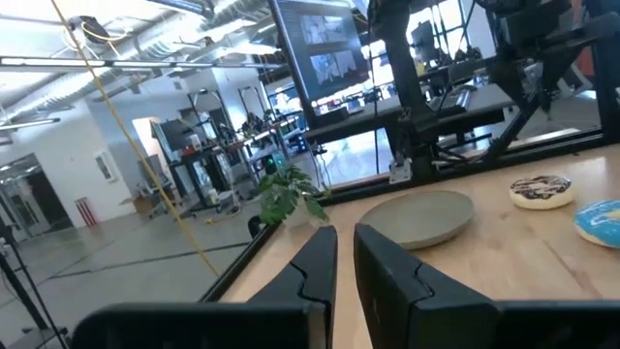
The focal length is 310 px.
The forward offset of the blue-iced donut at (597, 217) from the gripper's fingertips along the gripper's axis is 23.5cm.
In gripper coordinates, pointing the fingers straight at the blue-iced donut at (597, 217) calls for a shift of 32.7cm right and 11.5cm down.
